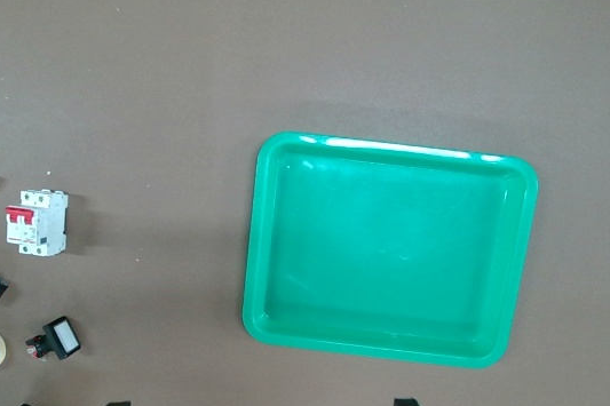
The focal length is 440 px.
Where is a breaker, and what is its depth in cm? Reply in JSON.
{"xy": [36, 222], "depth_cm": 51.0}
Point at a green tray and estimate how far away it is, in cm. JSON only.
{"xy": [387, 247], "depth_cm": 56.1}
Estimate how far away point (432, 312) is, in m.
0.571
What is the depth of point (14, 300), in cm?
59.7
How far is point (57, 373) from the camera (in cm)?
61.1
